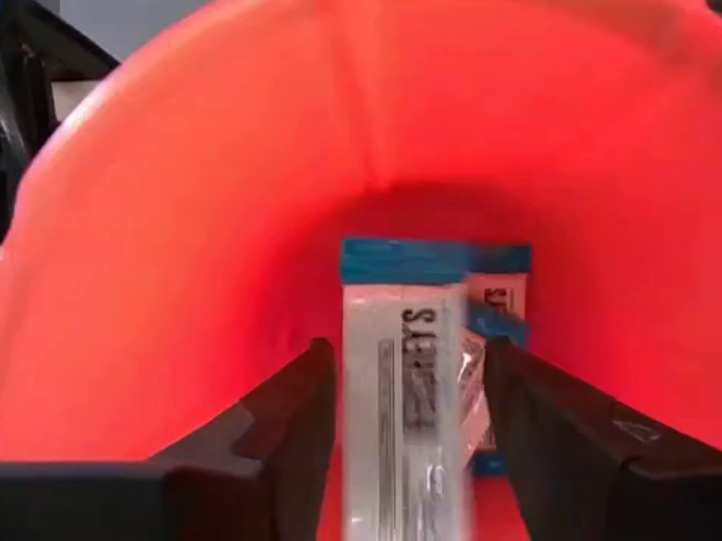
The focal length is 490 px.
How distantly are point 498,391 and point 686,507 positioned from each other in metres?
0.05

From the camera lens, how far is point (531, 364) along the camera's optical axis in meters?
0.09

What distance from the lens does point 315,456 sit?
0.264 ft

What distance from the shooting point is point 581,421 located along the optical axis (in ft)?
0.22

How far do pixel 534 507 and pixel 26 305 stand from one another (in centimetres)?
9.5

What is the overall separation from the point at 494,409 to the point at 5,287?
0.09 m

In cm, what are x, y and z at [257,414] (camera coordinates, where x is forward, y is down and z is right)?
(7.0, 2.1, -1.5)

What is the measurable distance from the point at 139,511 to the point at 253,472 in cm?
2.0

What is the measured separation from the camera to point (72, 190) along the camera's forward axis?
85mm

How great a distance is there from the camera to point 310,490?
78 millimetres

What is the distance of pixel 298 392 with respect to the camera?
7.8cm

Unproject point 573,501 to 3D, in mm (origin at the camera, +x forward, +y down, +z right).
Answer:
(67, 33, 30)

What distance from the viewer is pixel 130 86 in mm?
80

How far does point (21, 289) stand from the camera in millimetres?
85

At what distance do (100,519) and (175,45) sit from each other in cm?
7.1

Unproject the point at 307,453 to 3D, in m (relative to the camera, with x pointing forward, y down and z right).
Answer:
(0.076, 0.029, -0.008)

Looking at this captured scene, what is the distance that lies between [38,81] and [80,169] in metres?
0.16

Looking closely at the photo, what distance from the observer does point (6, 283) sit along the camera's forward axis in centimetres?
8.3

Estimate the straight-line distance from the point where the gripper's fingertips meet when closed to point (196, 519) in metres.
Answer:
0.07
